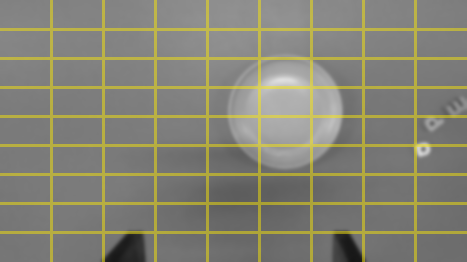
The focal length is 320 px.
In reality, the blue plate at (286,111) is 20 cm wide.
